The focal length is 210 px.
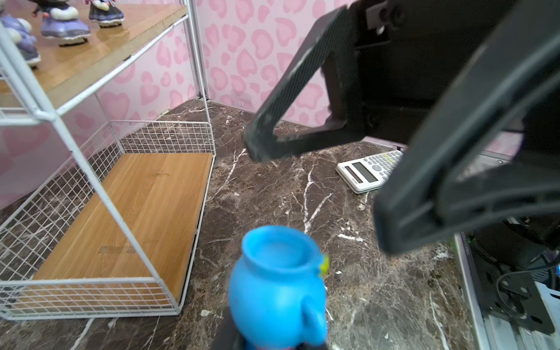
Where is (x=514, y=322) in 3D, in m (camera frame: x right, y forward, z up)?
(0.285, 0.274, -0.167)

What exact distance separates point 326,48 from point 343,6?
0.065 feet

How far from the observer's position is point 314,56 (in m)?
0.10

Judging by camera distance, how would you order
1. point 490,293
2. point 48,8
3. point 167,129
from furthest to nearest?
point 167,129 → point 490,293 → point 48,8

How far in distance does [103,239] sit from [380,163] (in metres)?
0.51

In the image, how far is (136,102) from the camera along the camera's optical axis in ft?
1.83

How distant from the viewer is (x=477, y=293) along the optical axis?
295 millimetres

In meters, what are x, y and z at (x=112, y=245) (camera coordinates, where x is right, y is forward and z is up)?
(-0.240, 0.296, -0.095)

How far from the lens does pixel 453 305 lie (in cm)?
28.7

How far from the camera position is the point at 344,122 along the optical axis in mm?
128

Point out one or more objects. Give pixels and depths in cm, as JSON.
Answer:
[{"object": "blue toy", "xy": [277, 285], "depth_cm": 5.6}, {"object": "white calculator", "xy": [368, 170], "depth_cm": 45.4}]

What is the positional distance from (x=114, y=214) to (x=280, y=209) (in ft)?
0.88

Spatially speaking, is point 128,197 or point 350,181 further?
point 350,181

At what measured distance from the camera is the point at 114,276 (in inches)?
10.45

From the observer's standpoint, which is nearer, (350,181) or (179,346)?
(179,346)

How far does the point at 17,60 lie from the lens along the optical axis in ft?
0.27

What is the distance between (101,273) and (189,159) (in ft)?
0.78

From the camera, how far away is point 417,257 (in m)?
0.33
